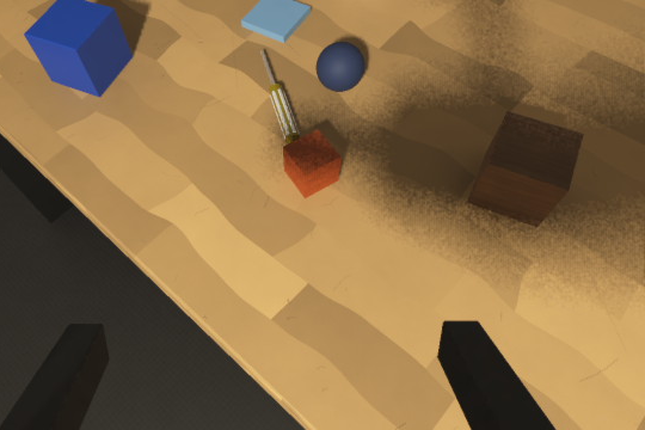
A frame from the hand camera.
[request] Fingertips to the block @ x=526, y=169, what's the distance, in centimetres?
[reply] 25.2 centimetres from the fingertips.
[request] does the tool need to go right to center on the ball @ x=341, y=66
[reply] Yes.
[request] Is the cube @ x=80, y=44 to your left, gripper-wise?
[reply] Yes.
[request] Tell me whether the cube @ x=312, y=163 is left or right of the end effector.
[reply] right
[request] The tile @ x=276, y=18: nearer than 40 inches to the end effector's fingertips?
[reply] Yes.
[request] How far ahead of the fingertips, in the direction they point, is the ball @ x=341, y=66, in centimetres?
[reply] Still 29.7 centimetres.
